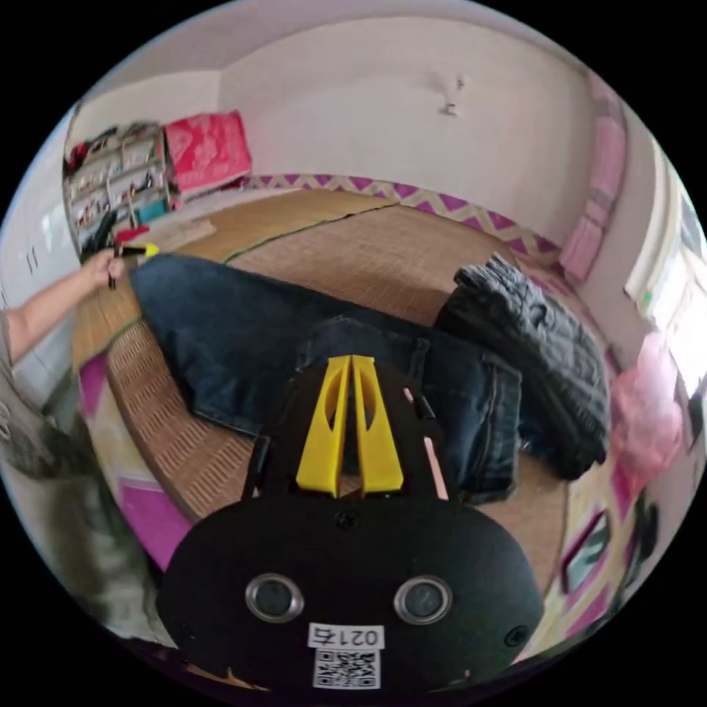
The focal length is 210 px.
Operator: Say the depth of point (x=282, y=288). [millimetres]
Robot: 476 mm
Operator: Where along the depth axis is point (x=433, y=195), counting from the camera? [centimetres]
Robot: 137.4 cm
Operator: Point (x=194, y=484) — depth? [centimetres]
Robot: 21.4 cm
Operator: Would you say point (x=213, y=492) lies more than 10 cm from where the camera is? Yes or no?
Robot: yes
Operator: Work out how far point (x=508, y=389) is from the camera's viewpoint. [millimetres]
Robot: 259 mm
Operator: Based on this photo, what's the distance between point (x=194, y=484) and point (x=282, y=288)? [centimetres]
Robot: 43.5 cm
